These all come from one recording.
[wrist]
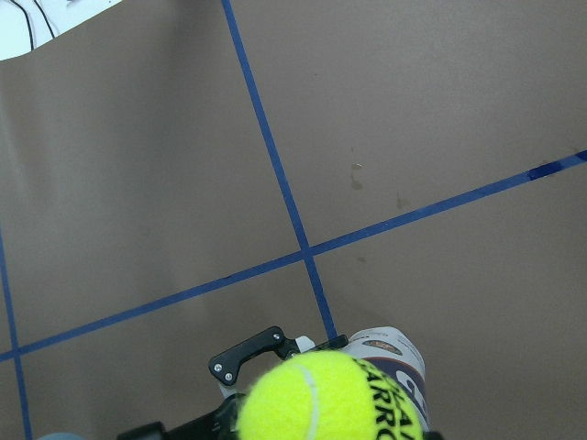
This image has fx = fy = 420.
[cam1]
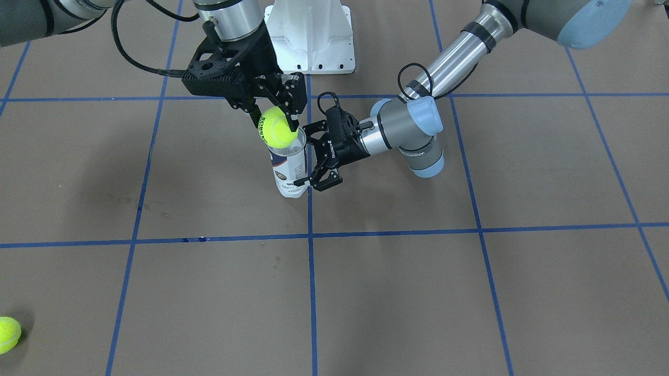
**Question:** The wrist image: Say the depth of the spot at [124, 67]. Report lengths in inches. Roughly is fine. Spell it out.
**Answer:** Twenty-two inches

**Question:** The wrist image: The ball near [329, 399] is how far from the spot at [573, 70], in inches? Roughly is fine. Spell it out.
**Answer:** Seventeen inches

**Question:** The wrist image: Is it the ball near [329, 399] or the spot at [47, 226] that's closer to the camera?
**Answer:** The ball near [329, 399]

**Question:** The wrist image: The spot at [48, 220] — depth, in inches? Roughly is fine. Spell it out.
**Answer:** Twenty-two inches

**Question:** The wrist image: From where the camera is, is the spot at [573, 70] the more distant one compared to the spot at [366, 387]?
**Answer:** Yep

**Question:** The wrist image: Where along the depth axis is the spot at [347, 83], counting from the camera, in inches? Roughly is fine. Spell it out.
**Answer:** Eighteen inches

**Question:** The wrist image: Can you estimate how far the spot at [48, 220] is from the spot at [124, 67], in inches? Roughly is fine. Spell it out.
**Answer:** Nine inches

